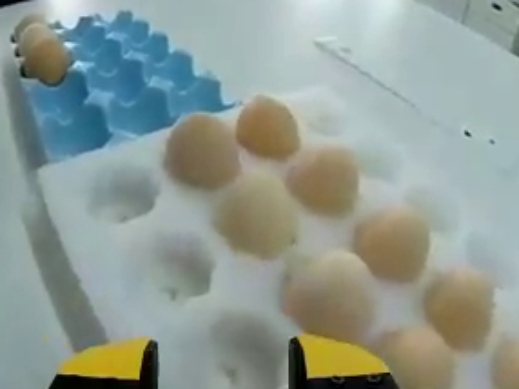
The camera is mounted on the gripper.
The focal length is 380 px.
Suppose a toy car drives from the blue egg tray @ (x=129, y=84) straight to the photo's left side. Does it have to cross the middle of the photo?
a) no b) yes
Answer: a)
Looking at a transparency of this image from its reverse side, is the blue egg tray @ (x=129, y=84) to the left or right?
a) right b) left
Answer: a)
